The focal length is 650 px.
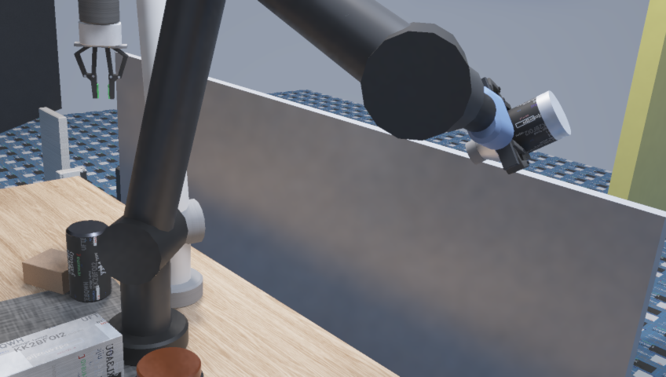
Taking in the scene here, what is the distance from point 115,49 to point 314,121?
1.407ft

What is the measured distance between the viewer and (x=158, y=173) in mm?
833

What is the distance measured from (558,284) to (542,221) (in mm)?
86

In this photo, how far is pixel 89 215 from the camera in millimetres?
1407

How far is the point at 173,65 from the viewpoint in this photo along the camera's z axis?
783 mm

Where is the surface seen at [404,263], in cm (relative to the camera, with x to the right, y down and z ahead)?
(11.4, 12.0, 104.1)

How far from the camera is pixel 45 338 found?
2.735 feet

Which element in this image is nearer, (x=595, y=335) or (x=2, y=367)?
(x=2, y=367)

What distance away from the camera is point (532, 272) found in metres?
0.872

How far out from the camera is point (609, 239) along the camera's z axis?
0.787 meters

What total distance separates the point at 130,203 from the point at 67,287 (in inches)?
12.74

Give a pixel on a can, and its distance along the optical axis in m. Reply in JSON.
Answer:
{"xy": [86, 262], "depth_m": 1.033}

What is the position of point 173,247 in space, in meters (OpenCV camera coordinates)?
(-0.220, 0.082, 0.896)

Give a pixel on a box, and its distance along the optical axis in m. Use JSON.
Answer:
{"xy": [48, 271], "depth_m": 1.076}

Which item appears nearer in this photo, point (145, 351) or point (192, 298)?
point (145, 351)

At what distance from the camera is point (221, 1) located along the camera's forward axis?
77.4 cm

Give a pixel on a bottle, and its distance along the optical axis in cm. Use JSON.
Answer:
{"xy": [529, 127], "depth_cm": 74.2}

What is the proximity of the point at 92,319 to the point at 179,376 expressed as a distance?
24.1 centimetres

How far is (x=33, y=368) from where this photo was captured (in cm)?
77.7

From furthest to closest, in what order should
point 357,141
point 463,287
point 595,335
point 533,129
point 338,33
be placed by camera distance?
point 357,141
point 463,287
point 595,335
point 533,129
point 338,33
